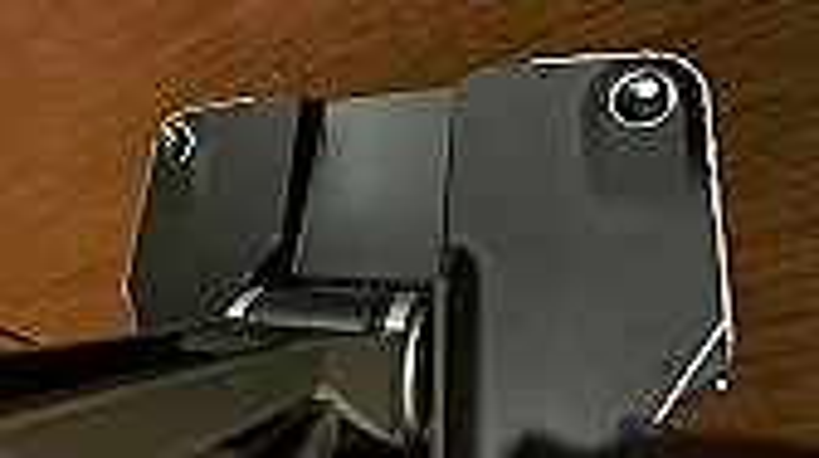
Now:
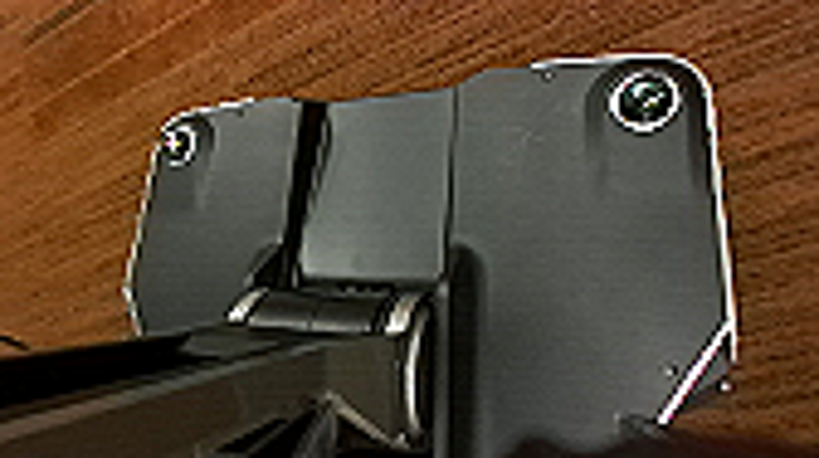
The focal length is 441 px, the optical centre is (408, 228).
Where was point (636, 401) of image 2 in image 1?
[633, 401]
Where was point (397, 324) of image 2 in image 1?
[394, 322]
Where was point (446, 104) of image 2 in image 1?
[444, 102]
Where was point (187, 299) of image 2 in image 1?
[185, 297]
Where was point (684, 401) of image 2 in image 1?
[679, 400]
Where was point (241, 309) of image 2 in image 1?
[240, 304]
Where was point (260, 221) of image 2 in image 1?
[259, 219]
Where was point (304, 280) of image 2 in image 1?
[303, 276]
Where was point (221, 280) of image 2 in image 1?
[219, 277]
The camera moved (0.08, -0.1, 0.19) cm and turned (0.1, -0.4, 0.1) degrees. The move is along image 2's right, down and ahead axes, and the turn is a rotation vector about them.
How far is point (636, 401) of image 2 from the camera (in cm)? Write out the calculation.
In image 1: (633, 401)
Lens distortion: small
With the camera's turn undone = (633, 401) rotated by (-0.1, 0.4, -0.1) degrees = (637, 402)
Parallax in x = 637 - 636 = 1 px, too small to triangulate
Depth by eye ≈ 35.5 cm
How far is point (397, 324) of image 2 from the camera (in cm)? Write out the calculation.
In image 1: (394, 322)
Lens distortion: small
With the camera's turn undone = (394, 322) rotated by (-0.1, 0.4, -0.1) degrees = (397, 323)
Parallax in y = 323 - 324 = -1 px, too small to triangulate
Depth by eye ≈ 33.1 cm
